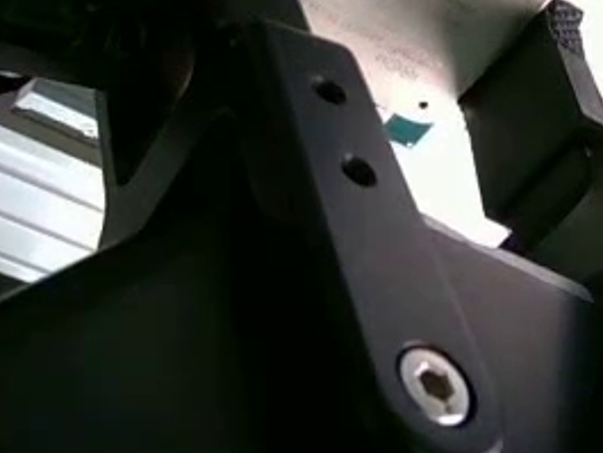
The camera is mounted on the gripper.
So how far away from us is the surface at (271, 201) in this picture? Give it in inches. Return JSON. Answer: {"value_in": 3.2}
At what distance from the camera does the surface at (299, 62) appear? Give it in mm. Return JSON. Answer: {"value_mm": 91}
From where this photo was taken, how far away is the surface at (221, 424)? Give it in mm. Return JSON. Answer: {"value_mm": 70}
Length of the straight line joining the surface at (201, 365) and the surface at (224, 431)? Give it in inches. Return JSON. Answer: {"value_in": 0.2}
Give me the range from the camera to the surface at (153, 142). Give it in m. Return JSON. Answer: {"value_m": 0.106}
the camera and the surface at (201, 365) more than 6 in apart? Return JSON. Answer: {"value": false}
